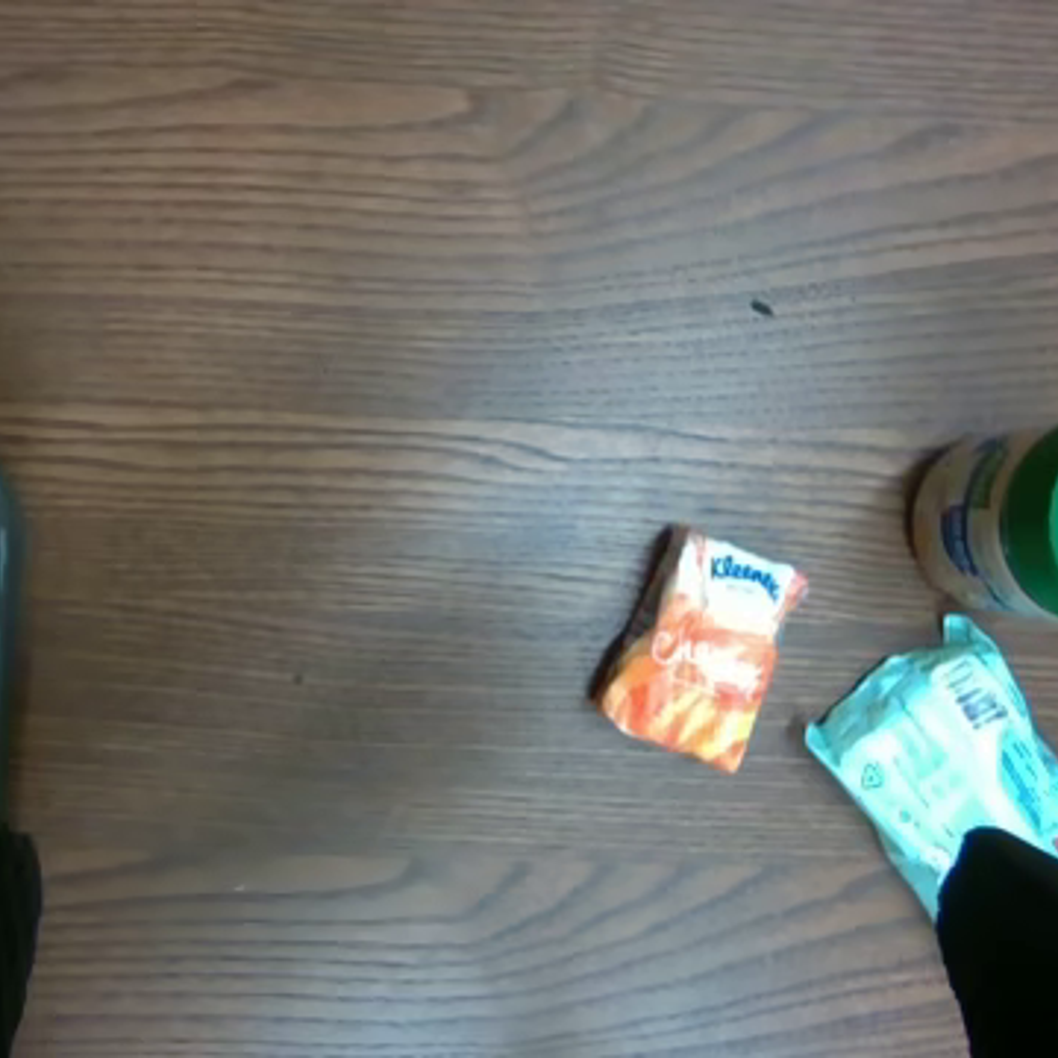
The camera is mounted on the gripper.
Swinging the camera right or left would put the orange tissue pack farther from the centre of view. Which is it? left
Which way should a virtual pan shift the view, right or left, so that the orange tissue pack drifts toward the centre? right
